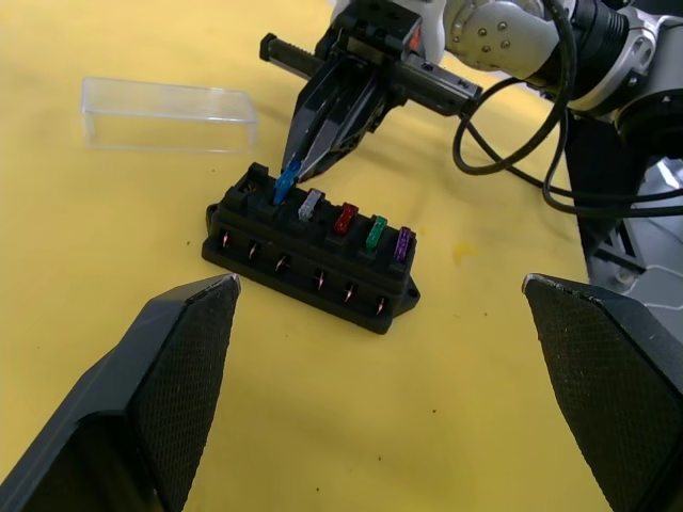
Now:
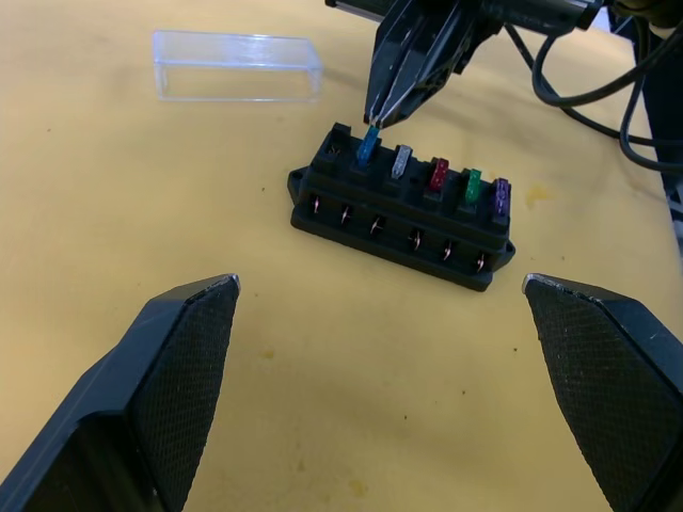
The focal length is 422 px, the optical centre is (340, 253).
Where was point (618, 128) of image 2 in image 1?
[542, 179]
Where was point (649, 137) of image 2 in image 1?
[568, 189]
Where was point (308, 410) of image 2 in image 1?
[211, 446]
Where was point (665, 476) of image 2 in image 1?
on the gripper
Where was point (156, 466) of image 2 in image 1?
on the gripper
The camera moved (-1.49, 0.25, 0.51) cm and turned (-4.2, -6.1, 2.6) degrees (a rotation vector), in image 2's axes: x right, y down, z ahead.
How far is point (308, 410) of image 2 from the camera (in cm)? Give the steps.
In image 1: (211, 446)
Lens distortion: small
Corrected for the turn = (211, 446) rotated by (4.2, 6.1, -2.6) degrees = (269, 410)
Parallax in x = 269 − 308 = -39 px
Pixels from centre = 269 − 340 = -71 px
Depth = (focal length × move right − pixels from centre × move ahead) / parallax = (422 × (-1.49) − (-71) × 0.51) / (-39) = (-628.78 − (-36.21)) / (-39) = -592.57 / (-39) = 15.2 cm
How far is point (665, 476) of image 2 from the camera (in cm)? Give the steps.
In image 1: it moves with the camera, so can't triangulate
Depth by eye ≈ 6.0 cm
